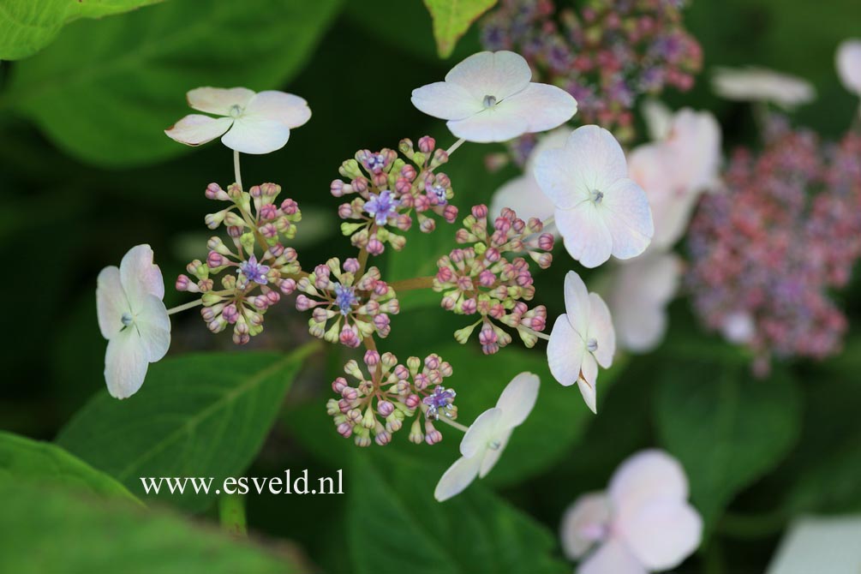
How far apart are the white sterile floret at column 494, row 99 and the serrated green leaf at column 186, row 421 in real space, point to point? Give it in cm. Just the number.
8.4
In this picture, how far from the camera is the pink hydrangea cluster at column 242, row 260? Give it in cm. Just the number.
22.2
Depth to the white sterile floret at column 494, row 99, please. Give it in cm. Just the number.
22.8
